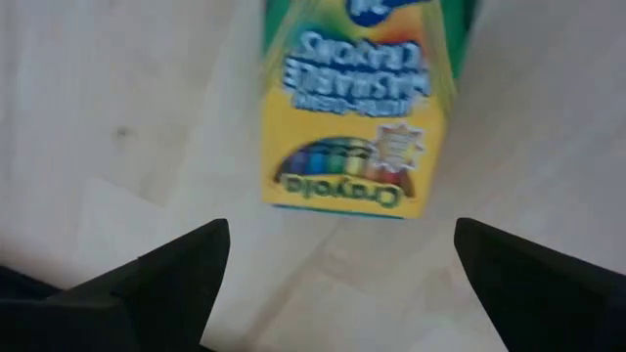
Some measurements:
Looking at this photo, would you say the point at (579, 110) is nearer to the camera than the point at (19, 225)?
Yes.
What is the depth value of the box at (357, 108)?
It's 12 centimeters away.
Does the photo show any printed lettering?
Yes, it does.
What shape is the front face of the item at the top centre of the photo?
It is roughly rectangular.
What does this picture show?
A yellow and green box of Crayola washable crayons appears upside down on a pale, wood-like surface, with two black gripper fingers at the lower edges of the view.
